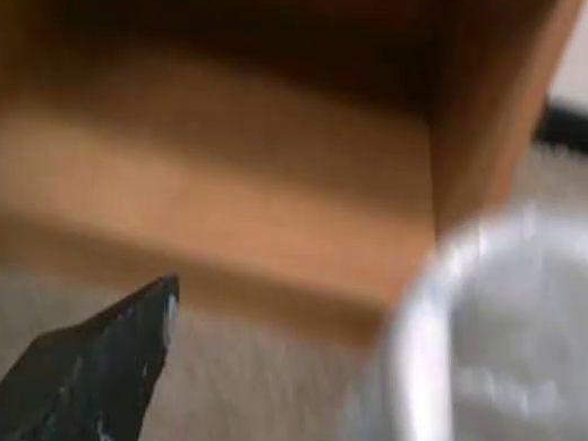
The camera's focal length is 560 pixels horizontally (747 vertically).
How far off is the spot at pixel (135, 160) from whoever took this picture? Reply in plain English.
The spot at pixel (135, 160) is at a depth of 18.2 inches.
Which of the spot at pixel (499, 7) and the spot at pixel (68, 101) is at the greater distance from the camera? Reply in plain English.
Of the spot at pixel (499, 7) and the spot at pixel (68, 101), the one with the larger depth is the spot at pixel (68, 101).
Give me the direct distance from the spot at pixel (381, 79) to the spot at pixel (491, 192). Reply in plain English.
The spot at pixel (491, 192) lies at a distance from the spot at pixel (381, 79) of about 10.0 inches.
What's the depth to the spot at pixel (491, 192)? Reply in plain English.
Looking through the camera, the spot at pixel (491, 192) is about 13.5 inches away.
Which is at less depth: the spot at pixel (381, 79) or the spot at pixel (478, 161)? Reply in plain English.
For the spot at pixel (381, 79) versus the spot at pixel (478, 161), closer to the camera is the spot at pixel (478, 161).
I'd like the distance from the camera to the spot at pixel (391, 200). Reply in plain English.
Along the camera's viewing axis, the spot at pixel (391, 200) is 18.9 inches out.
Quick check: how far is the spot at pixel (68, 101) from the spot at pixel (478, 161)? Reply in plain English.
The 3D distance between the spot at pixel (68, 101) and the spot at pixel (478, 161) comes to 13.3 inches.
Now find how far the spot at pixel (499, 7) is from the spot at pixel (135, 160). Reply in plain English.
distance from the spot at pixel (135, 160) to the spot at pixel (499, 7) is roughly 11.5 inches
